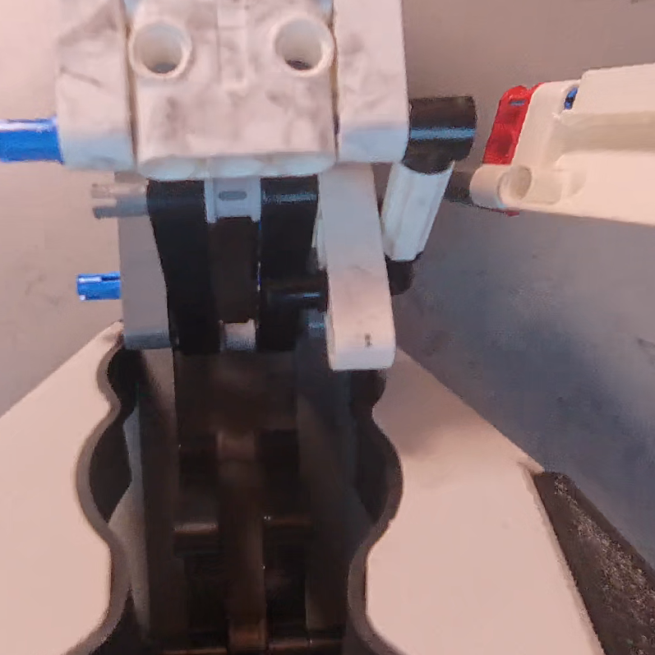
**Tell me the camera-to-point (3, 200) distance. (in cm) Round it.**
15 centimeters

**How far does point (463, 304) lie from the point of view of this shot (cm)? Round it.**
16 centimeters

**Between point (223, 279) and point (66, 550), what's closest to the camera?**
point (66, 550)

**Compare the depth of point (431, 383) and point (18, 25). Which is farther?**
point (18, 25)

